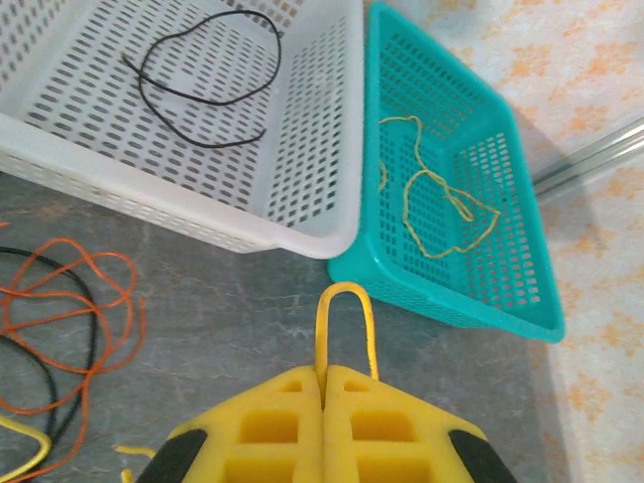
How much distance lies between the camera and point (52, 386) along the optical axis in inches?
8.94

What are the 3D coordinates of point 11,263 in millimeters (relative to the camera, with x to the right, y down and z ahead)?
(-194, 15, 240)

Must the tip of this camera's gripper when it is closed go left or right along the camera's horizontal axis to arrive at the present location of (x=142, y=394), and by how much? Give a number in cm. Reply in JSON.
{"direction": "left", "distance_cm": 12.0}

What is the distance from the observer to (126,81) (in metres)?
0.33

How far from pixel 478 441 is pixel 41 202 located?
301 mm

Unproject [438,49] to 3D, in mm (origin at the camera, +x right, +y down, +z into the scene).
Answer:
(140, -235, 487)

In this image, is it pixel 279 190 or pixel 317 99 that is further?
pixel 317 99

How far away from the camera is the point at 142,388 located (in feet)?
0.83

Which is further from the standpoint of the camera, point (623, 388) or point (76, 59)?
point (623, 388)

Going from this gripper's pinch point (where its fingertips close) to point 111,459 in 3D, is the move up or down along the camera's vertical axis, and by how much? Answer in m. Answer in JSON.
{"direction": "down", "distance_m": 0.096}

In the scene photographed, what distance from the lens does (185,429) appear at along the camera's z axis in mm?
64

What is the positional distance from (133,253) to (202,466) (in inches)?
10.30

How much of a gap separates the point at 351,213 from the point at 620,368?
1.477 ft

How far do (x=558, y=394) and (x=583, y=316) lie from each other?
4.50 inches

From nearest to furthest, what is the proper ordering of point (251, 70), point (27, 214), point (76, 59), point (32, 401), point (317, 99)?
point (32, 401) < point (27, 214) < point (76, 59) < point (317, 99) < point (251, 70)

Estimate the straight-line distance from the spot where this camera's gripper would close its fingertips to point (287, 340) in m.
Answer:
0.24

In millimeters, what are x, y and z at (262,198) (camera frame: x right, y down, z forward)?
(-58, -36, 356)

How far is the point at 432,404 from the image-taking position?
0.39 m

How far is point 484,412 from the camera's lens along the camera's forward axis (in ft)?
1.42

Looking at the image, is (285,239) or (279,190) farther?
(279,190)

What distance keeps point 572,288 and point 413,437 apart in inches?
24.43

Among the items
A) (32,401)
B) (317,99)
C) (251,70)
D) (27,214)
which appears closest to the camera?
(32,401)

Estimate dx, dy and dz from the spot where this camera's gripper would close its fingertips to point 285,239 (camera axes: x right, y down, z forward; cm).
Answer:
(-2.5, -3.4, 14.0)

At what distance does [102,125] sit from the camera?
29.9cm

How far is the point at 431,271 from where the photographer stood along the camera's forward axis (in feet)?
1.54

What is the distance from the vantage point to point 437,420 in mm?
66

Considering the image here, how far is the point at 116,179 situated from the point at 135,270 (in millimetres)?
112
